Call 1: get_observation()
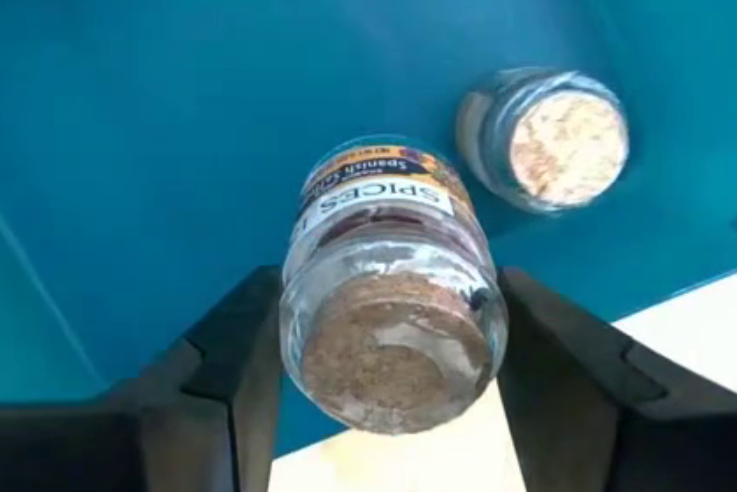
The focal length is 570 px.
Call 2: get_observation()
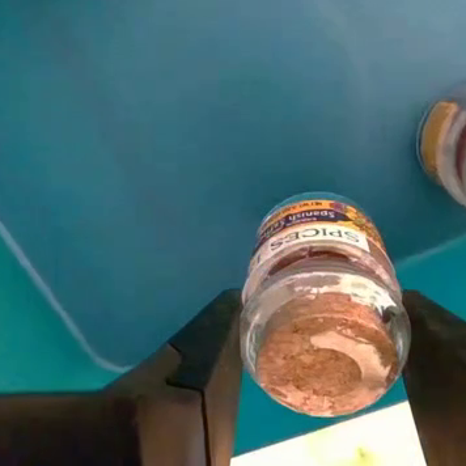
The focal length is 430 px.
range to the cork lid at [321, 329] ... 8.4 cm.
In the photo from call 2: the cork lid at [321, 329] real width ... 2.9 cm.
